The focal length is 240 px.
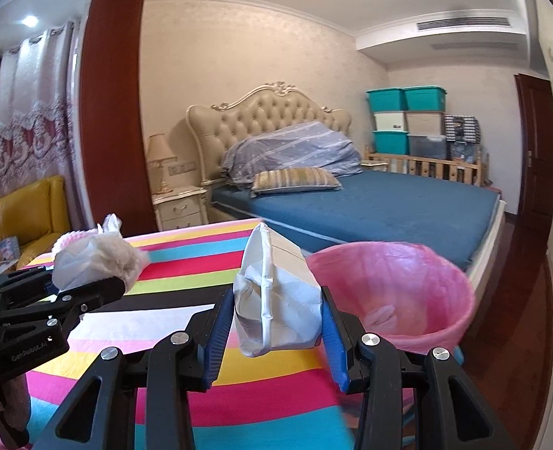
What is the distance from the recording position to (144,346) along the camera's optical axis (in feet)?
0.718

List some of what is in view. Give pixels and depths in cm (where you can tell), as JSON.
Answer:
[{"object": "blue bed", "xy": [390, 211], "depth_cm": 99.8}, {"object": "crushed white paper cup", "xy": [277, 300], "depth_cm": 10.9}, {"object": "pink bag", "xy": [409, 281], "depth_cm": 34.1}, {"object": "yellow armchair", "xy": [27, 215]}]

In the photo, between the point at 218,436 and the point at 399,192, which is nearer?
the point at 218,436

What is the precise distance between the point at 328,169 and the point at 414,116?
1774 millimetres

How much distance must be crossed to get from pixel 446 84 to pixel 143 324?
4.336m

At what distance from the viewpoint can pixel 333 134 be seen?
6.938ft

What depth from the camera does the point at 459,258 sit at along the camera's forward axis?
0.594 m

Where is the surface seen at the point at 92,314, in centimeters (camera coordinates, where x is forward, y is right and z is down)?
(26.6, -27.7, 13.0)

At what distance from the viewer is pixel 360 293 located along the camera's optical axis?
0.387 m

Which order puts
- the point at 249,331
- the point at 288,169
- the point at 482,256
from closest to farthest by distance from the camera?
1. the point at 249,331
2. the point at 482,256
3. the point at 288,169

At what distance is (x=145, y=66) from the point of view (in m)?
1.606

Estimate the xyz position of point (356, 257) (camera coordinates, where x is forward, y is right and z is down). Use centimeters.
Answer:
(37.6, 13.0, 5.2)

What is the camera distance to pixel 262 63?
2204mm

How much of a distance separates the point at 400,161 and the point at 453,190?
1.790 m

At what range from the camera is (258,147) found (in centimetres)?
182.1

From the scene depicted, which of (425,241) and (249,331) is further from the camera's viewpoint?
(425,241)

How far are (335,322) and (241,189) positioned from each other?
1.720 metres

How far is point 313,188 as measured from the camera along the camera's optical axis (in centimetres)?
145.9
